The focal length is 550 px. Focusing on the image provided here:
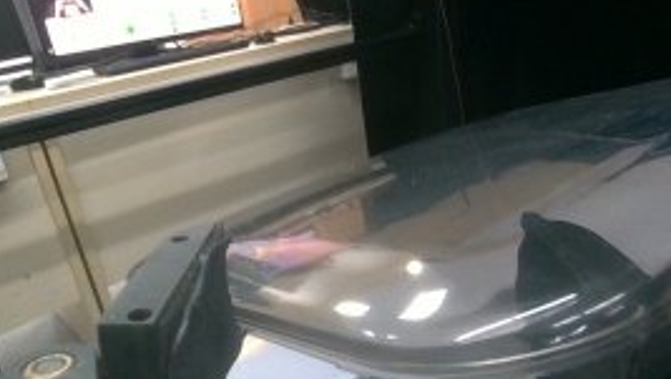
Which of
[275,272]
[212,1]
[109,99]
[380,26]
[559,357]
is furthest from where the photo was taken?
[212,1]

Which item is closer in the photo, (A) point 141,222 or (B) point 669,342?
(B) point 669,342

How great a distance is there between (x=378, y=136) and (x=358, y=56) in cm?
22.4

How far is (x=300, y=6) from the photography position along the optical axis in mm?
2040

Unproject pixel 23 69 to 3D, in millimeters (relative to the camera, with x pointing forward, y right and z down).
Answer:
(1439, -826, -318)

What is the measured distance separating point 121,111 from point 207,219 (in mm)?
611

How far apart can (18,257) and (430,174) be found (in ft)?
4.038

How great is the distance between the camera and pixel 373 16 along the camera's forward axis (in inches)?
51.04

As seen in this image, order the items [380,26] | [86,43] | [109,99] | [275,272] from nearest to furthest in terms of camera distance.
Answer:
[275,272]
[109,99]
[380,26]
[86,43]

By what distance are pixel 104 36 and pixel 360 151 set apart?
84.2 cm

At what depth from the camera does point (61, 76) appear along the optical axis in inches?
58.32

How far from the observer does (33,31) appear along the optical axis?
143.0 cm

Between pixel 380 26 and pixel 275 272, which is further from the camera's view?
pixel 380 26

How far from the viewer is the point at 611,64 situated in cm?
121.9

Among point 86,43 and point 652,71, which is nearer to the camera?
point 652,71

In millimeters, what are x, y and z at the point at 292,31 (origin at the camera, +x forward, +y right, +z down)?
(1811, -141, -511)

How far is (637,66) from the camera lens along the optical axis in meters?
1.182

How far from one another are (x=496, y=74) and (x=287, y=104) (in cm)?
58.0

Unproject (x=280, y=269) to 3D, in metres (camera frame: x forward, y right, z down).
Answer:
(0.164, -0.017, 0.024)

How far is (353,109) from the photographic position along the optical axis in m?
1.771

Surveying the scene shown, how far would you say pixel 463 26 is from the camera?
1.354 metres

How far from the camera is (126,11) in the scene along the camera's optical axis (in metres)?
1.553

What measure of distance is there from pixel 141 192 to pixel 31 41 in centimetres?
50.2
